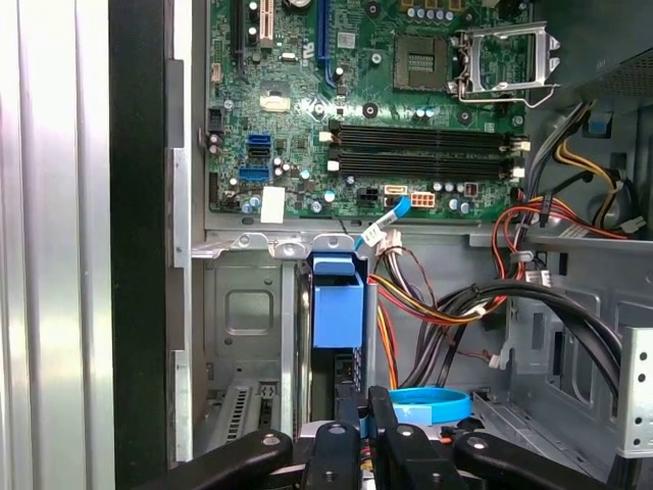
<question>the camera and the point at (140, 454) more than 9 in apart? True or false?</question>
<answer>false</answer>
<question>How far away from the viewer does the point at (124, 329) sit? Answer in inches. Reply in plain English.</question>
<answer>The z-distance from the camera to the point at (124, 329) is 6 in.</answer>
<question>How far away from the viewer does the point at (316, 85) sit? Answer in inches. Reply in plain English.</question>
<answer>The point at (316, 85) is at a depth of 12 in.</answer>
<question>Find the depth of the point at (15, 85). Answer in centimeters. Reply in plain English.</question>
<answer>From the lens, the point at (15, 85) is about 14 cm away.</answer>
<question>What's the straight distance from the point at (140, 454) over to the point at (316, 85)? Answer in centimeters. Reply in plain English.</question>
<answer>Going straight from the point at (140, 454) to the point at (316, 85) covers 26 cm.</answer>
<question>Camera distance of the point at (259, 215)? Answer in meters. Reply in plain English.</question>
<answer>The depth of the point at (259, 215) is 0.31 m.</answer>
